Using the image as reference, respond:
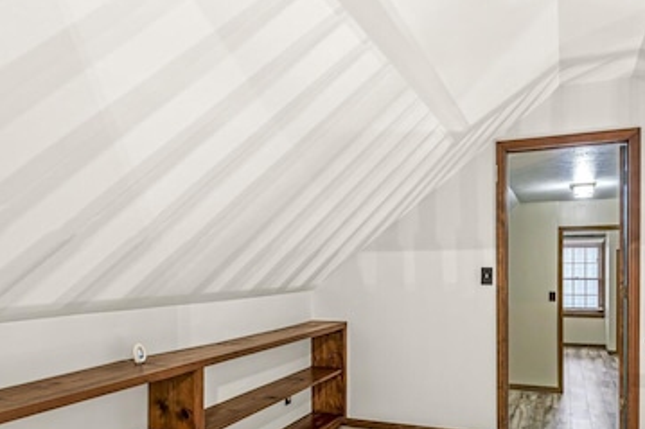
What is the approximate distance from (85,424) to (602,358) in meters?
6.91

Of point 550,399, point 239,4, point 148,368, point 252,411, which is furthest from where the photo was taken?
point 550,399

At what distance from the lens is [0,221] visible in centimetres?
143

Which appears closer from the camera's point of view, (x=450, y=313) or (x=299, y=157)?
(x=299, y=157)

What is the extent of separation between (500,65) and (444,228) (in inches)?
55.5

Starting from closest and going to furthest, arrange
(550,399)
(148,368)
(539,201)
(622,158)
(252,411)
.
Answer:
(148,368) → (252,411) → (622,158) → (550,399) → (539,201)

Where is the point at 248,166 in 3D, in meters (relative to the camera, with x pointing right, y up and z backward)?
(-0.25, 0.16, -1.87)

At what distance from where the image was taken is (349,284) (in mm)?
3785

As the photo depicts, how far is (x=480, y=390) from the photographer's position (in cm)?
327

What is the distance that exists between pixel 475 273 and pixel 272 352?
1437 millimetres

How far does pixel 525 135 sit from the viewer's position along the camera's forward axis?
3.35m

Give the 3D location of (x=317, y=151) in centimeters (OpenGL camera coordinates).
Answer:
(-1, 23, -208)

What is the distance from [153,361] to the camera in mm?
2287

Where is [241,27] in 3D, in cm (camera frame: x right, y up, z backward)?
(-19, 44, -135)

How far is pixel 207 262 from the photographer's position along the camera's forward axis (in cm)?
236

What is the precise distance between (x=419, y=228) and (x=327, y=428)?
1.50 meters

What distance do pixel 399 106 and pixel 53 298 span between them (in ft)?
4.84

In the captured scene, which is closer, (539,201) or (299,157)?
(299,157)

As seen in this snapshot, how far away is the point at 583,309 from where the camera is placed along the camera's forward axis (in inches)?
315

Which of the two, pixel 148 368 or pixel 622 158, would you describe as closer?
pixel 148 368

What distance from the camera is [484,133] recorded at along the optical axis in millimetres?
3142

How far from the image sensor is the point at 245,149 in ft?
5.83

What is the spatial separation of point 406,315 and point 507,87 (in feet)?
5.49
